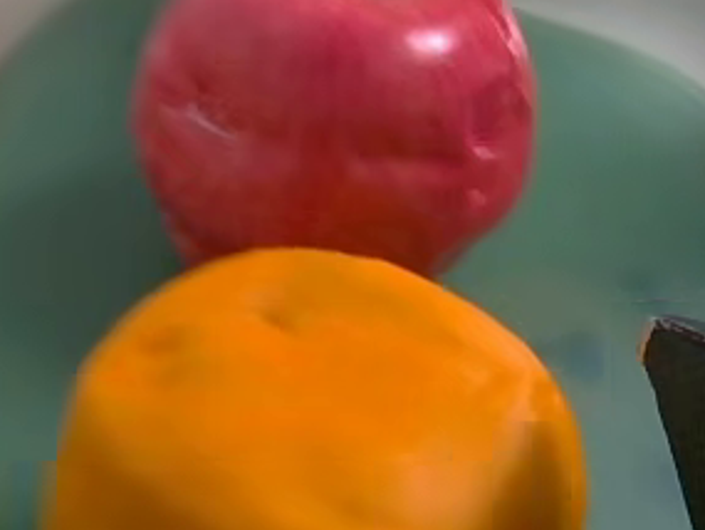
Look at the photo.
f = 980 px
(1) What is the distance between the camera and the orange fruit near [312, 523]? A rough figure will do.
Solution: About 4 in.
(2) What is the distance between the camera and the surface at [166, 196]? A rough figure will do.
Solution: About 7 in.
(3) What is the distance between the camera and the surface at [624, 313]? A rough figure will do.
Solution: About 9 in.
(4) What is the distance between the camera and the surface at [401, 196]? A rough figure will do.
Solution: About 6 in.
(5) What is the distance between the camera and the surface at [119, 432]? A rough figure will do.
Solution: About 4 in.
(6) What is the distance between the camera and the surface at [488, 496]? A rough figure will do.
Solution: About 4 in.
